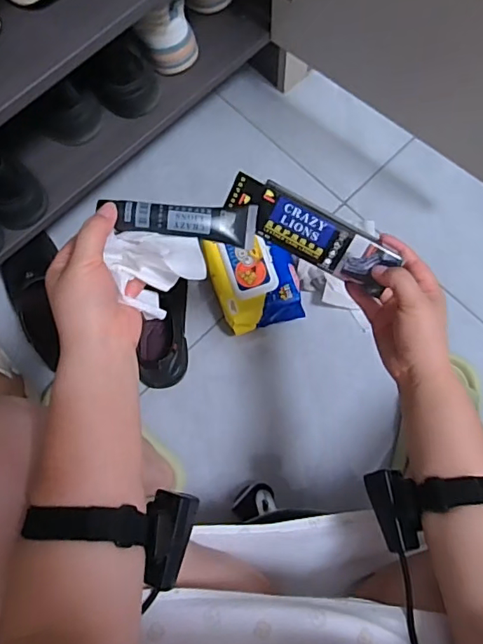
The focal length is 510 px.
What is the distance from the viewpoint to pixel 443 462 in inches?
16.55

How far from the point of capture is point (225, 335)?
0.828m

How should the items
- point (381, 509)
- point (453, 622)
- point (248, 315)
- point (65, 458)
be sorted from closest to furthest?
point (65, 458)
point (453, 622)
point (381, 509)
point (248, 315)

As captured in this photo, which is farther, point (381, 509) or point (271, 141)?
point (271, 141)

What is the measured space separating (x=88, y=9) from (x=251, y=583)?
661 millimetres

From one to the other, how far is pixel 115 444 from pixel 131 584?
3.73 inches

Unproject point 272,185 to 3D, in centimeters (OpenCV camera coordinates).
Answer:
(2.9, -12.7, 47.2)

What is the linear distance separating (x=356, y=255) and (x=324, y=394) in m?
0.385

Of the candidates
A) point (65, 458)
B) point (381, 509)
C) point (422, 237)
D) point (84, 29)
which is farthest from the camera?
point (422, 237)

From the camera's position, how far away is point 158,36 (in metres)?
0.725

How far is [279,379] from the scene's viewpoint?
32.28 inches

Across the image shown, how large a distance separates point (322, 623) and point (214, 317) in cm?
51.8

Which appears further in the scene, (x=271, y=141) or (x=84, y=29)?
(x=271, y=141)

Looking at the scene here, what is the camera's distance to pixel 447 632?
394 mm

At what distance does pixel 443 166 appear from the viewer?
887 millimetres

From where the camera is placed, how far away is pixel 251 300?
2.539ft

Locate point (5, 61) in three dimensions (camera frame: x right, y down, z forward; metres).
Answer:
(-0.269, -0.297, 0.578)

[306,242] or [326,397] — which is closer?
[306,242]

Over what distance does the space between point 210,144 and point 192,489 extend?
61.4 cm

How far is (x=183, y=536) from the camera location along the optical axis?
0.399 metres

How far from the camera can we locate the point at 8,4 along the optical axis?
584 millimetres

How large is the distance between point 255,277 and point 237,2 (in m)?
0.450

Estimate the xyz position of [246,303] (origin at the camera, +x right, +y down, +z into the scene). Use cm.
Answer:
(0.8, -2.9, 77.4)
